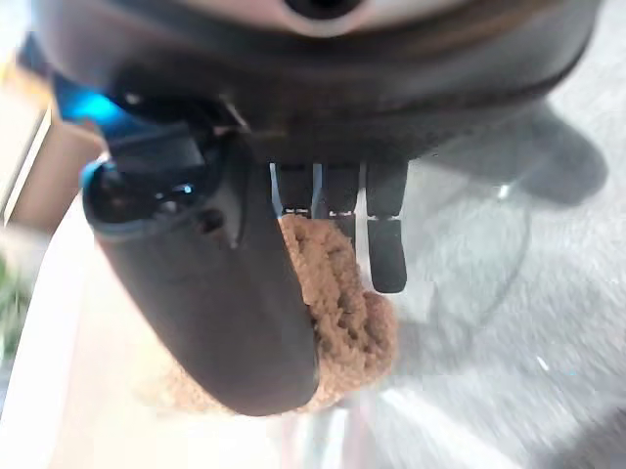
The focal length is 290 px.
which is nearer, pixel <450, 204> or pixel <391, 214>

pixel <391, 214>

What distance separates pixel <558, 201> from the camera?

~39.6cm

Between pixel <90, 223> and pixel <558, 201>, how far is it?

~50.6cm

How far off is pixel <514, 329> from whoever took this picture?

~38.5cm

what is distance of pixel <90, 223> to the camera

~5.4cm

What's the camera's distance to pixel <452, 262>?

~46.0cm

what depth is pixel <492, 285> at

~41.7cm

How far is pixel <514, 329> away from pixel <391, 214>?

~37.2cm

